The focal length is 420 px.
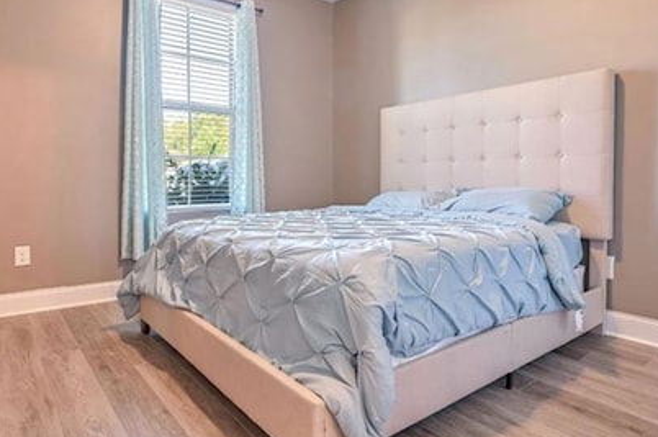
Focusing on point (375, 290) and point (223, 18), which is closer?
point (375, 290)

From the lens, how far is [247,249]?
1.65 metres

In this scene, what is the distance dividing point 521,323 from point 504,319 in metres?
0.17

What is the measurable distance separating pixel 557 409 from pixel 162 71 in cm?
317

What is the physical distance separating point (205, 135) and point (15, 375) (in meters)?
2.18

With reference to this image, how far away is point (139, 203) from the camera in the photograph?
2980mm

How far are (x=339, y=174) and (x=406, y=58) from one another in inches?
51.1

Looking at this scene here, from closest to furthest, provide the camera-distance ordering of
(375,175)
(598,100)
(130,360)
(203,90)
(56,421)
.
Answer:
(56,421) < (130,360) < (598,100) < (203,90) < (375,175)

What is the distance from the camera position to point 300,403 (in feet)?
3.98

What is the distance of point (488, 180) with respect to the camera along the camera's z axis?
3.05 meters

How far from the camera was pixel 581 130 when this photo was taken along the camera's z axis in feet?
8.50

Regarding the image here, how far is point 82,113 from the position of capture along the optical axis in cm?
281

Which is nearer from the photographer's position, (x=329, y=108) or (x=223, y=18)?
(x=223, y=18)

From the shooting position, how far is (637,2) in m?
2.46

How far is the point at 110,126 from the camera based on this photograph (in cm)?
294

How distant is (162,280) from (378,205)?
5.41 feet

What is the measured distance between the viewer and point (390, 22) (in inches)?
147

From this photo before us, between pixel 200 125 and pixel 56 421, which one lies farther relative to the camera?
pixel 200 125

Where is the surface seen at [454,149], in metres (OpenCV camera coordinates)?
(0.91, -0.52, 3.23)

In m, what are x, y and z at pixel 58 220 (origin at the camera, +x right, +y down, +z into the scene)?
(-1.89, 0.01, 2.76)

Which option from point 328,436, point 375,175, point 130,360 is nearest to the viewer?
point 328,436

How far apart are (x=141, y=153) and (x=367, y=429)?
2.51 metres

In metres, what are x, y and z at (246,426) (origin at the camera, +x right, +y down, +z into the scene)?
(-0.31, 0.74, 1.57)
